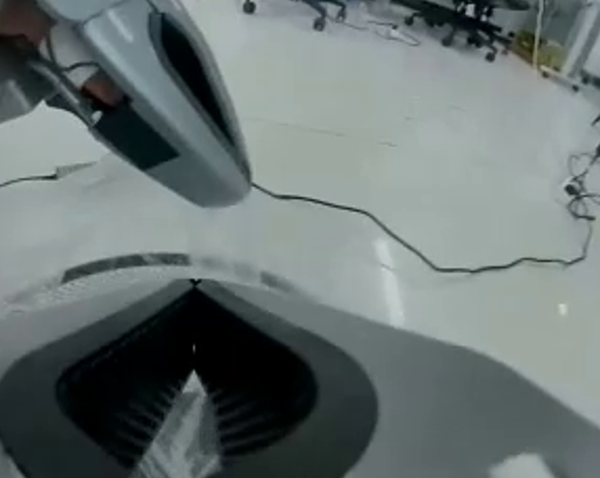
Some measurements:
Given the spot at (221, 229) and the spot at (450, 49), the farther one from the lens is the spot at (450, 49).
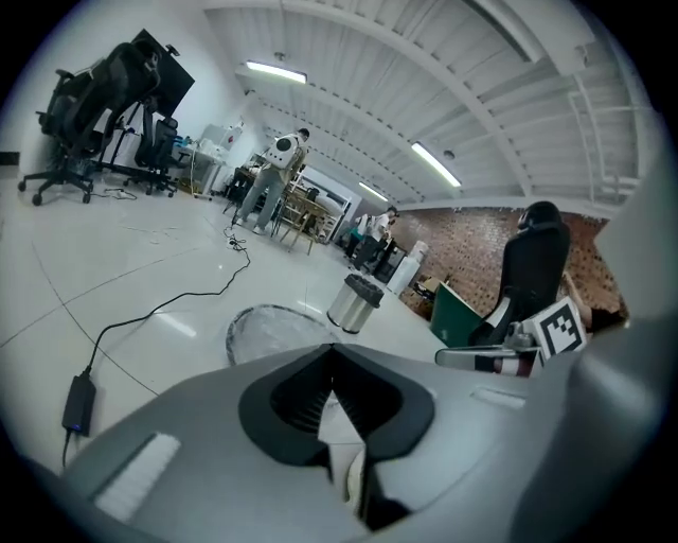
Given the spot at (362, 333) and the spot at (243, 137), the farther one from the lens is the spot at (243, 137).
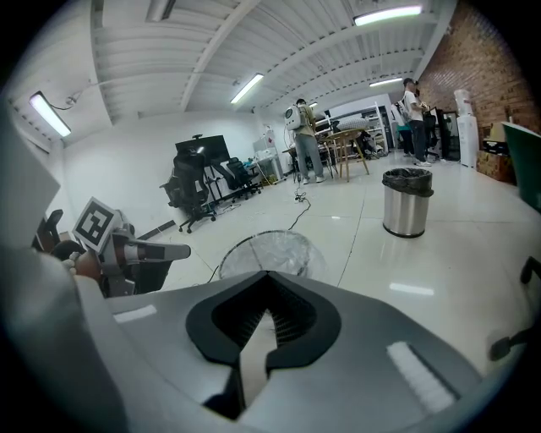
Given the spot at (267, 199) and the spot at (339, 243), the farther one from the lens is the spot at (267, 199).
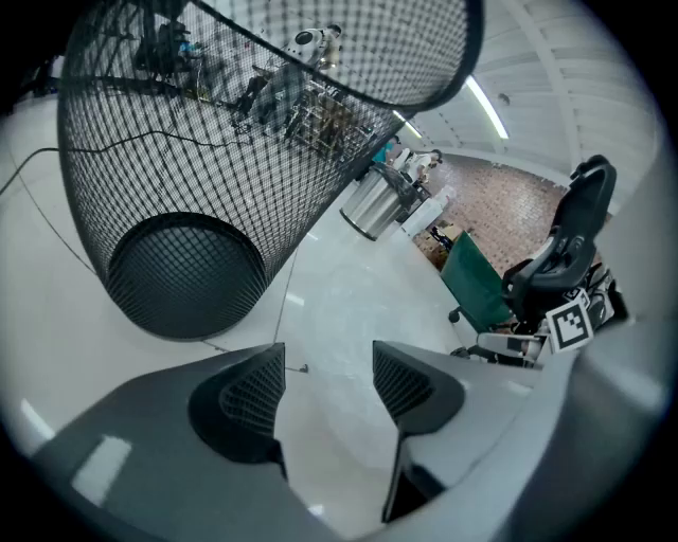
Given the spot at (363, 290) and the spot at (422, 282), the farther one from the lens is the spot at (422, 282).
